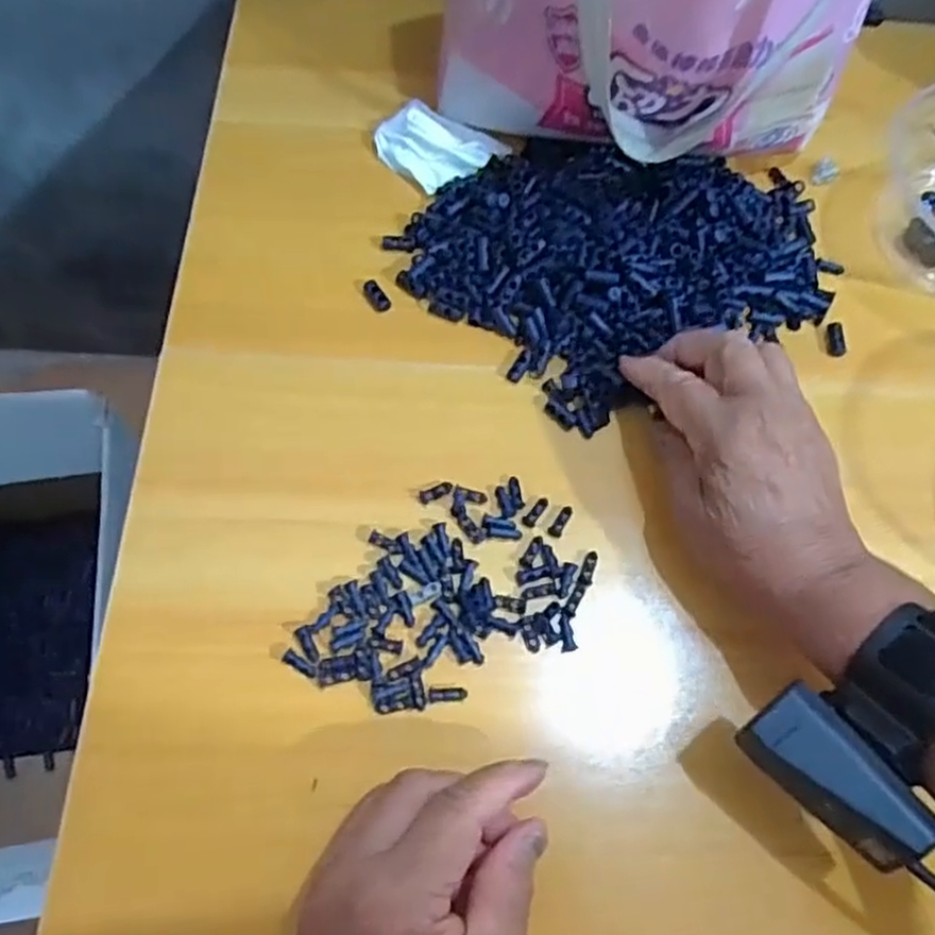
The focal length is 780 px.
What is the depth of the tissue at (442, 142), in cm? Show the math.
Endpoints: (373, 133), (511, 152)
Actual size ≈ 8.3 cm
Size in pixels = √((511 − 373)² + (152 − 133)²) = 139 px
Distance = focal length × actual size / size in pixels = 780 × 8.3 / 139 = 46.6 cm
